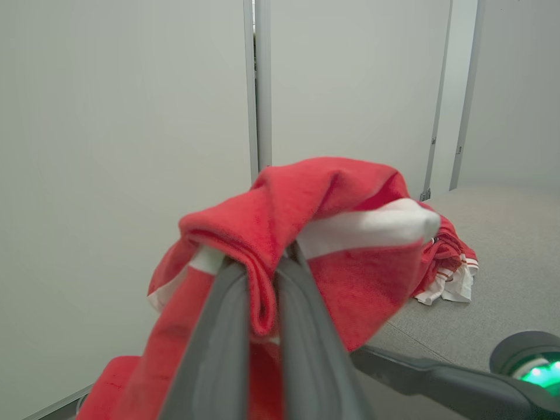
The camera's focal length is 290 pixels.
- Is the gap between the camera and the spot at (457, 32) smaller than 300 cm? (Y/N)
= Y.
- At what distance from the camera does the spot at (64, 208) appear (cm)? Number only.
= 53.2
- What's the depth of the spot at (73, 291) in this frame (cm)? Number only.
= 57.9
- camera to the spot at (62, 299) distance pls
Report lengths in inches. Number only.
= 22.5
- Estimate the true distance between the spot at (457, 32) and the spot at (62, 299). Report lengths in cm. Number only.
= 164.6
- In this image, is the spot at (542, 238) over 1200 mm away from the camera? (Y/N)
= N.
